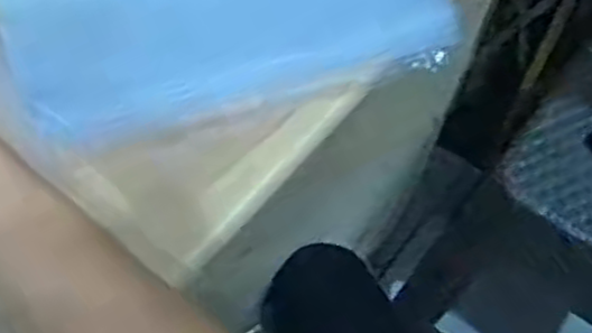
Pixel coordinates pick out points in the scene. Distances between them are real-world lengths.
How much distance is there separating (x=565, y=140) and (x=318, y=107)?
1.349ft

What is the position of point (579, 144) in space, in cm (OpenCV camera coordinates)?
(29.0, -2.2, 84.7)

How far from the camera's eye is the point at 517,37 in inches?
48.86

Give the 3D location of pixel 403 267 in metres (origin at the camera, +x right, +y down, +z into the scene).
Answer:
(0.153, 0.145, 1.163)

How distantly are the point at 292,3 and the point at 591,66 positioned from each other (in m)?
0.701

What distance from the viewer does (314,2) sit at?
2.139 ft

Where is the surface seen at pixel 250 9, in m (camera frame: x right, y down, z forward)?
(-0.038, -0.129, 0.679)

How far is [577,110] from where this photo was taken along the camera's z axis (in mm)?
889

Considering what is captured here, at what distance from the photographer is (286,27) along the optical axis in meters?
0.665

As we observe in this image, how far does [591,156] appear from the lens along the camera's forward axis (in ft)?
2.740

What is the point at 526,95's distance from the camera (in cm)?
129.2

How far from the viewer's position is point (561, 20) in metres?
1.176

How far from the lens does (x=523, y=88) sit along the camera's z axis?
129.0cm

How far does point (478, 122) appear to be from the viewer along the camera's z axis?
1.365 metres
